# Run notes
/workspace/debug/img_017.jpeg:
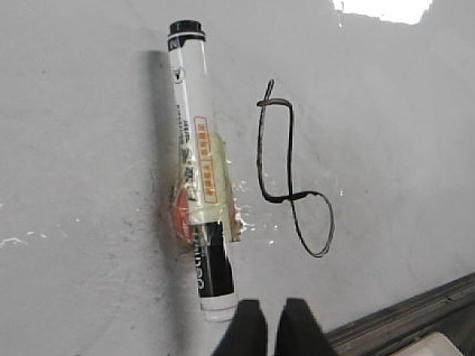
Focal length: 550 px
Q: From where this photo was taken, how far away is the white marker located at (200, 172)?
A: 21.3 centimeters
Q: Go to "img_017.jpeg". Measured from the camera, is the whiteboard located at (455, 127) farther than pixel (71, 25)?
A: Yes
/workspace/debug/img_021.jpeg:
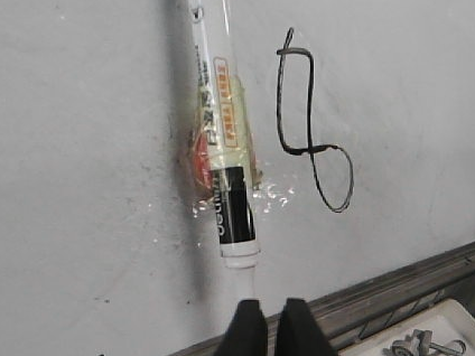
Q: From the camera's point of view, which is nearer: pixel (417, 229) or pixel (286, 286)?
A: Pixel (286, 286)
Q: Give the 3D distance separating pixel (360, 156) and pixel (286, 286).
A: 8.5 centimeters
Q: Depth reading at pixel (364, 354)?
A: 49.3 centimeters
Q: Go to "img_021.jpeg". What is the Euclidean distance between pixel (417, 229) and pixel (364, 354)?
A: 21.2 centimeters
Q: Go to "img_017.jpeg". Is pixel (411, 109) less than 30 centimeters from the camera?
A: No
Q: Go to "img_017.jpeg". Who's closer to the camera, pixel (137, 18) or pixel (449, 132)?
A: Pixel (137, 18)
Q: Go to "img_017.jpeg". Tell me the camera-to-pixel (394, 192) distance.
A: 33.8 centimeters
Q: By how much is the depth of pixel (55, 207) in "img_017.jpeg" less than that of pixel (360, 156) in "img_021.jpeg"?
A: 9.4 centimeters
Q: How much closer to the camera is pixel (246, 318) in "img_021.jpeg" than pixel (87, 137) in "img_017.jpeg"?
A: 10.8 centimeters
